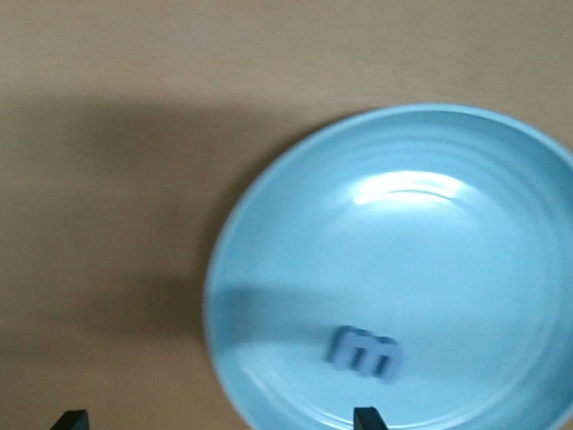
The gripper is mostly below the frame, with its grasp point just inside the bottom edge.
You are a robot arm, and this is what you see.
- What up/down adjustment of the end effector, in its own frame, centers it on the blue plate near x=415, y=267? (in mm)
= up: 44
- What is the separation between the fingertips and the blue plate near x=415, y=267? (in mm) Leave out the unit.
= 126
